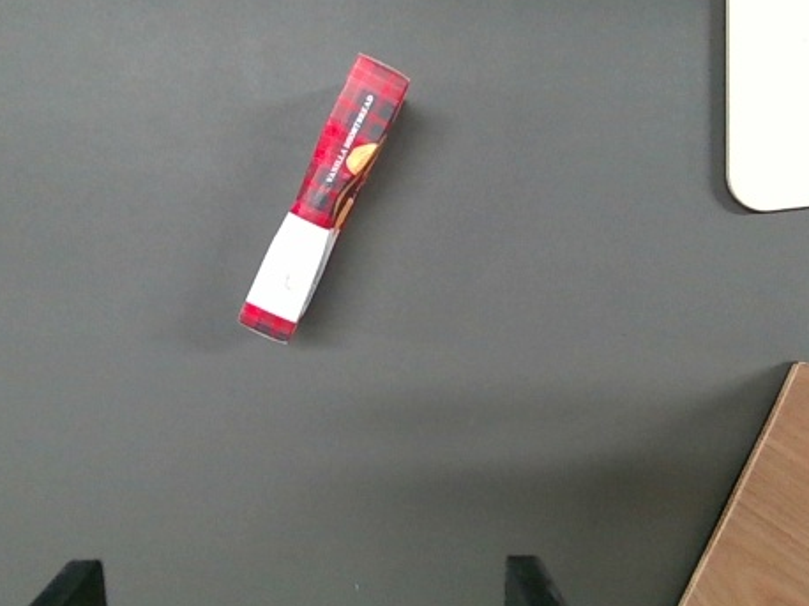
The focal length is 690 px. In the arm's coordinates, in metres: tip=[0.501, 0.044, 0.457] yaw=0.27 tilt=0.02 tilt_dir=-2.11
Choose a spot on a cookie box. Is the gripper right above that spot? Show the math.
Cookie box: at (327, 196)
Spot straight below the gripper: (341, 311)
Gap right in the image ~ -0.007 m
Gap up in the image ~ 0.095 m
Image right, in the arm's axes = (cos(yaw), sin(yaw)) = (cos(0.27), sin(0.27)) = (0.964, 0.267)
Image up, in the arm's axes = (-sin(yaw), cos(yaw)) = (-0.267, 0.964)
Move = gap right * image right + gap up * image up = -0.007 * (0.964, 0.267) + 0.095 * (-0.267, 0.964) = (-0.032, 0.090) m
Target = tip + move = (0.501, 0.044) + (-0.032, 0.090) = (0.469, 0.134) m
Distance to move = sqrt((-0.032)**2 + 0.090**2) = 0.096 m
Lined up (within 0.02 m)? 0.096 >= 0.02, so no
